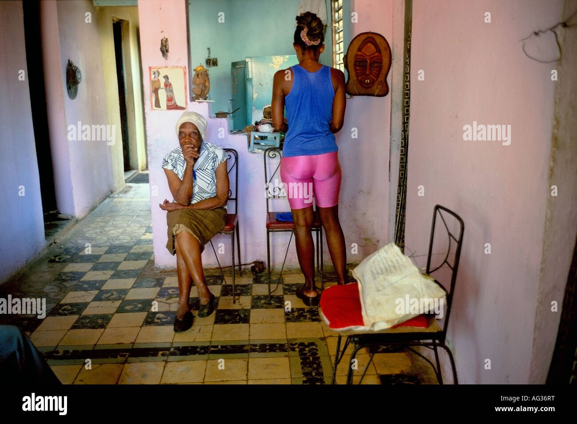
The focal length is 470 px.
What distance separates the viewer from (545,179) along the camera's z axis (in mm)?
1504

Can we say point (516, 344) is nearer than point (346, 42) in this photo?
Yes

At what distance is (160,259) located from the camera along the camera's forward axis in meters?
3.95

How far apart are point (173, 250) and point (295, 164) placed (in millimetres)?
985

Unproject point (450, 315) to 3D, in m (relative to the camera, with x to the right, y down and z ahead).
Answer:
(0.81, 0.52, 2.37)

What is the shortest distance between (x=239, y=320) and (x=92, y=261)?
5.96 feet

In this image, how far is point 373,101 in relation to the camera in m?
3.68

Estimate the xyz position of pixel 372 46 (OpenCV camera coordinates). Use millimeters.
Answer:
(633, -1244, 3555)

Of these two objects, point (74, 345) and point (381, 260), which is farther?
point (74, 345)

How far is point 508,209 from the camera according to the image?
1.73 meters

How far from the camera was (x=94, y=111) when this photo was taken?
6258 millimetres

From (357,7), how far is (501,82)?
2.09 metres

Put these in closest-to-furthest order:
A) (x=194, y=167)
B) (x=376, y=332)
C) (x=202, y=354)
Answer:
(x=376, y=332) < (x=202, y=354) < (x=194, y=167)

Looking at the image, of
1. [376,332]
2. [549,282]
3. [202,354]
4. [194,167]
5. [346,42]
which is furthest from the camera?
[346,42]

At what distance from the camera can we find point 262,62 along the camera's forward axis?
19.8 ft

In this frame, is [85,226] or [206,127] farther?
[85,226]

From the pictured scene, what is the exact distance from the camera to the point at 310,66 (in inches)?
116

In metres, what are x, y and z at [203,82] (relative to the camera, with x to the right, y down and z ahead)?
(-0.65, -0.99, 3.63)

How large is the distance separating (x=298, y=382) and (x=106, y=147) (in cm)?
533

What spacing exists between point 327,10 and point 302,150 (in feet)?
10.2

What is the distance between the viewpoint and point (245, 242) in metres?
3.96

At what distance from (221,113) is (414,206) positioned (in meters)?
1.75

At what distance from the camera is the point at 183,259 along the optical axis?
122 inches
